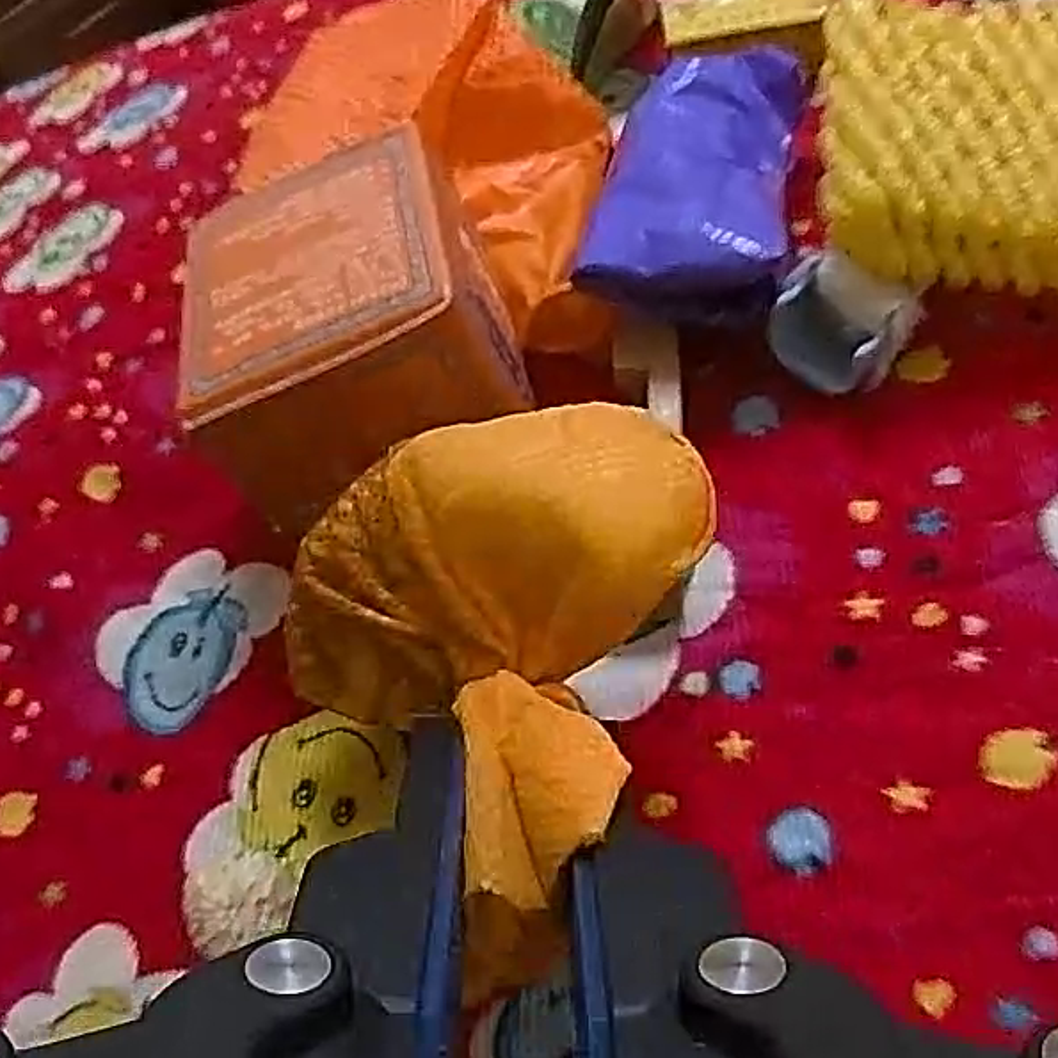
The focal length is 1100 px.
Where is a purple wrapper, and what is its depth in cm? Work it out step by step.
Location: (694, 178)
Opposite edges: (608, 174), (788, 187)
Span in pixels = √((788 - 608)² + (187 - 174)²) = 180 px
Actual span ≈ 3.1 cm
Distance from the camera = focal length × actual span / span in pixels = 1100 × 3.1 / 180 = 18.9 cm
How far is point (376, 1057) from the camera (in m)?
0.071
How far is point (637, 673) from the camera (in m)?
0.152
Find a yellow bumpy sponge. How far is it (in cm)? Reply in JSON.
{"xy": [1041, 160], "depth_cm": 15.7}
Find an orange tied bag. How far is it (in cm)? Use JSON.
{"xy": [507, 569], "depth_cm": 12.9}
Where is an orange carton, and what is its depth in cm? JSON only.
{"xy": [338, 320], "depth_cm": 14.9}
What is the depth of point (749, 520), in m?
0.164
